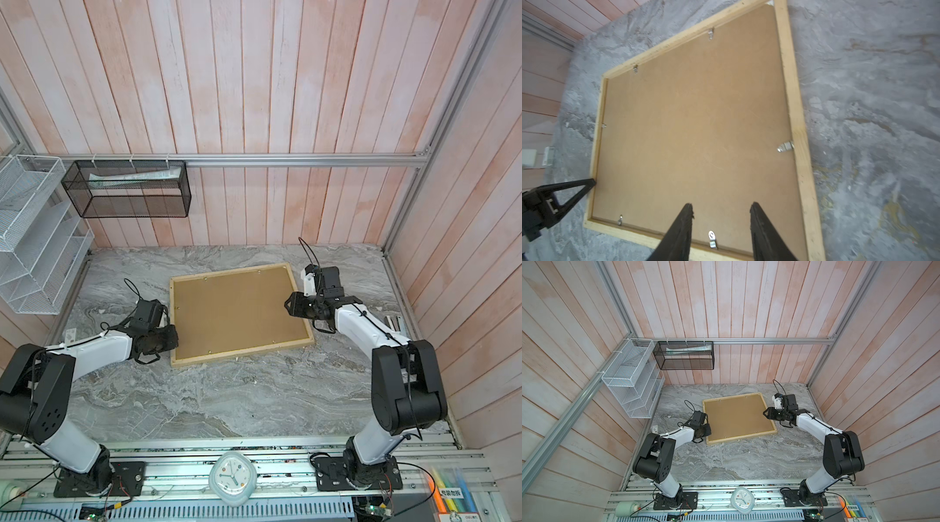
Query: Side of the board at column 691, row 124 with respect to the end effector: left or right? Use a full sentence.
Result: From the hand's current position, the board at column 691, row 124 is to the left.
Query: If I'm looking through this camera, how far away is the board at column 691, row 124 (millimeters)? Use a full sentence.
Result: The board at column 691, row 124 sits 238 millimeters from the camera.
